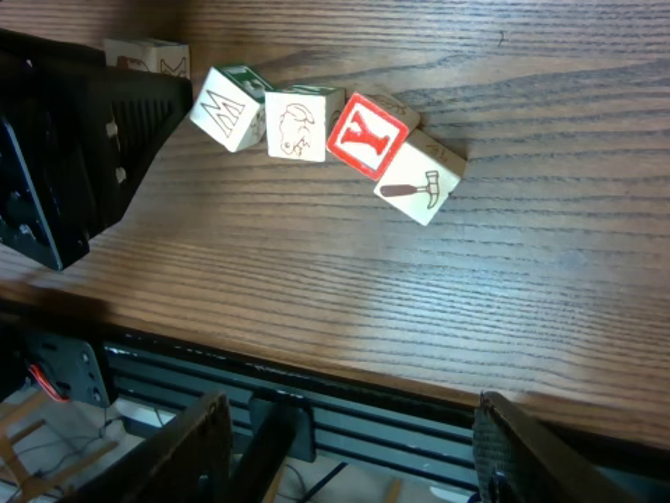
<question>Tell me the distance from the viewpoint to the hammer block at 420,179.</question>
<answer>20.4 centimeters</answer>
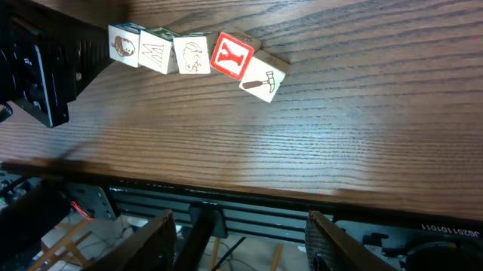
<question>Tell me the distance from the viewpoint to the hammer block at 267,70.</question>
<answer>19.4 centimeters</answer>
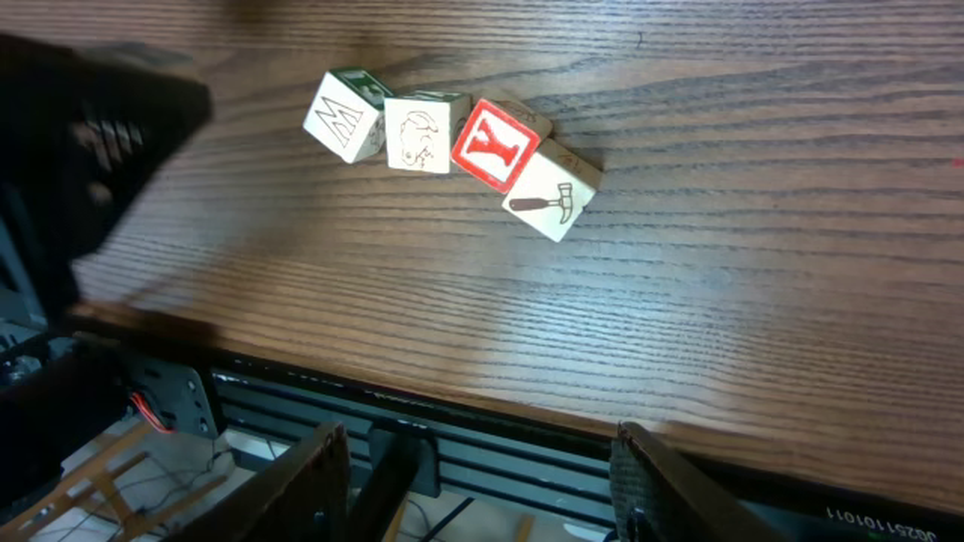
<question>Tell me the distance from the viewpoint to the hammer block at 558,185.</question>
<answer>20.2 centimeters</answer>
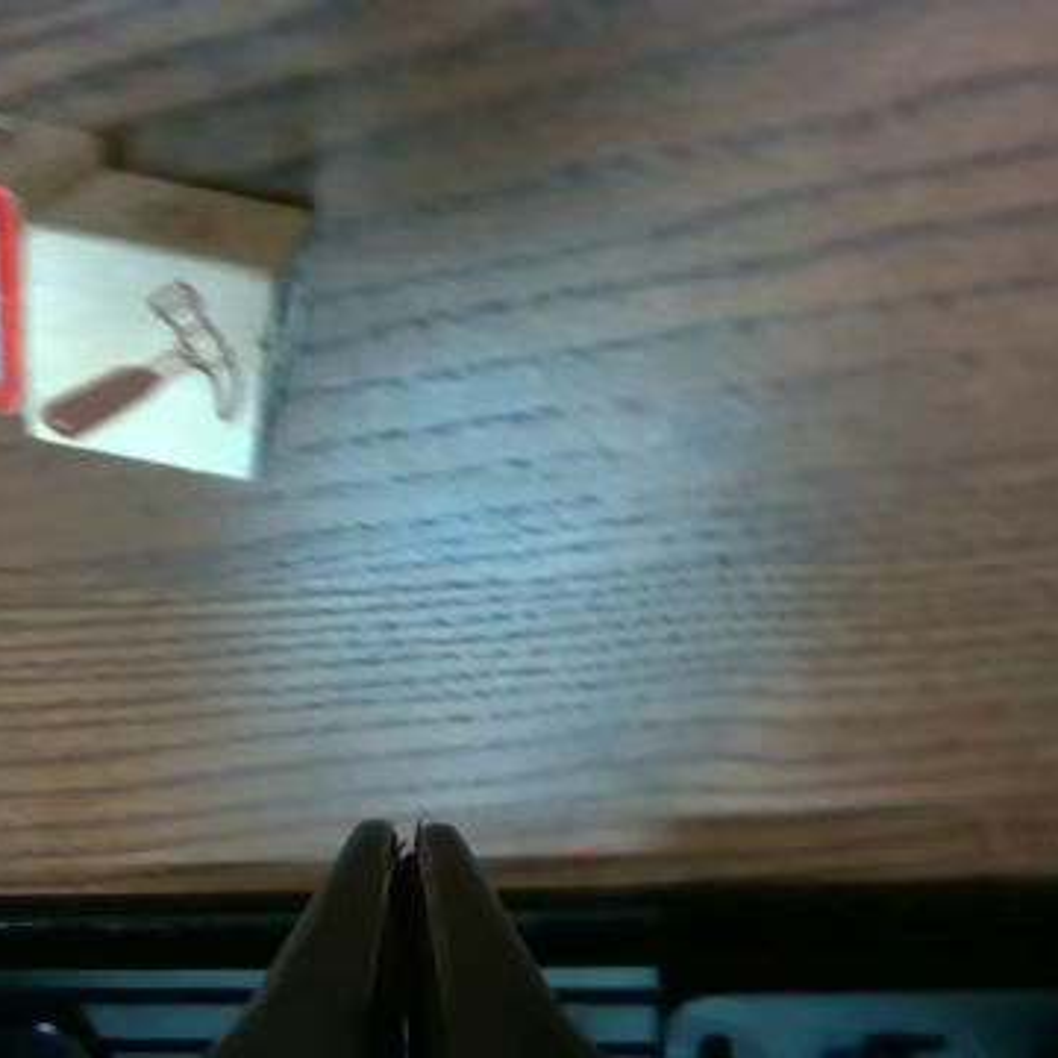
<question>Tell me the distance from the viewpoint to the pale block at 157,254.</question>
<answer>11.3 centimeters</answer>
